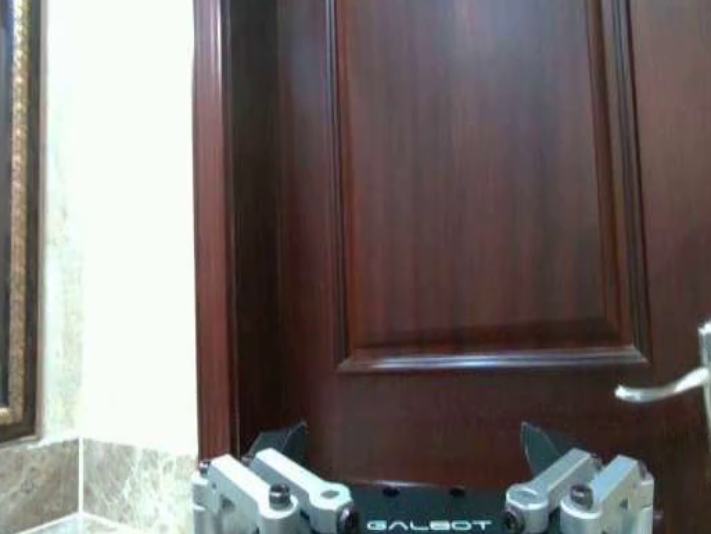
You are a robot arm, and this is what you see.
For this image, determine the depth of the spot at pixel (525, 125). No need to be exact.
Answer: 58 centimeters
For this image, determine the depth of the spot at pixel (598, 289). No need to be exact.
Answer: 52 centimeters
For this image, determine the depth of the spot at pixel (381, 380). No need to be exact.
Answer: 69 centimeters
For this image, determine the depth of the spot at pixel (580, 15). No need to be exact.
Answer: 55 centimeters
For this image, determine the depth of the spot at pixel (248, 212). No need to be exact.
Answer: 77 centimeters
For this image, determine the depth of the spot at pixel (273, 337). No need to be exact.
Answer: 79 centimeters
